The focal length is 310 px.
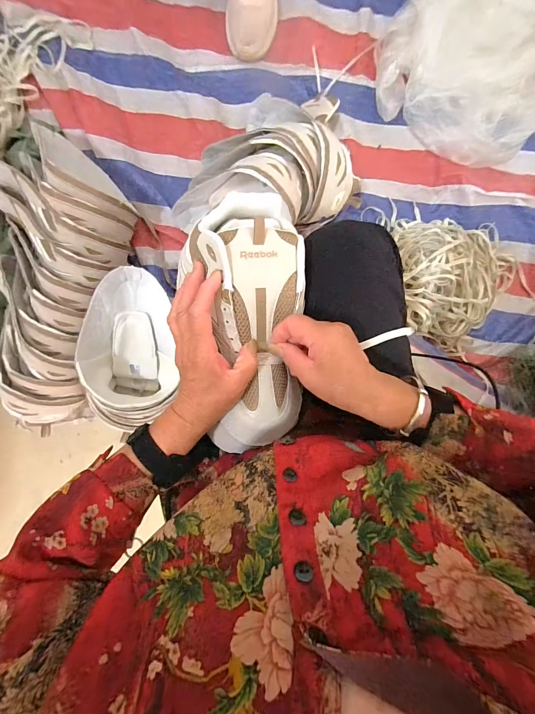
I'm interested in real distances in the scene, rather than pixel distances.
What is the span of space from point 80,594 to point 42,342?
17.54 inches

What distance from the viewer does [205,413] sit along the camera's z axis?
1.007 ft

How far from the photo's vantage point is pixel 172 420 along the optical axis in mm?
307

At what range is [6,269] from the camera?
0.55 meters

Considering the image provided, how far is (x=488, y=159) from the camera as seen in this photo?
630mm

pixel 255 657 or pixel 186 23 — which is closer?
pixel 255 657

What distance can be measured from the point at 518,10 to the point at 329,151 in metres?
0.45

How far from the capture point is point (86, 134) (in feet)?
2.07

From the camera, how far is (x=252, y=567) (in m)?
0.20

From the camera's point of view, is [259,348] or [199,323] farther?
[259,348]

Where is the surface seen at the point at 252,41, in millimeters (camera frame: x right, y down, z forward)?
(-32, -642, 622)

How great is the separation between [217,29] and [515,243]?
30.96 inches

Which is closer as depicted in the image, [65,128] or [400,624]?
[400,624]

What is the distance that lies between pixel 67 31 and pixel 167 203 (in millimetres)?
378

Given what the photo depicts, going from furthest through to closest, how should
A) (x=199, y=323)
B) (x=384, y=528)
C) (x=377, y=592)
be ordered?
(x=199, y=323), (x=384, y=528), (x=377, y=592)

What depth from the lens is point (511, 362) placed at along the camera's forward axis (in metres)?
0.72

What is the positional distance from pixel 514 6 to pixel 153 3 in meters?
0.69

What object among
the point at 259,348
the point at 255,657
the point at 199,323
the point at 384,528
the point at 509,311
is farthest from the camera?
the point at 509,311

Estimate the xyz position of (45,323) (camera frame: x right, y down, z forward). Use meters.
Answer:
(-0.397, -0.061, 0.537)

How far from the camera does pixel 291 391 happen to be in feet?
1.18

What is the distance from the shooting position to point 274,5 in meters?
0.62

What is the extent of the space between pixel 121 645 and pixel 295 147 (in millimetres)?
641

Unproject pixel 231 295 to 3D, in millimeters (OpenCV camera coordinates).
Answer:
(-37, -62, 307)
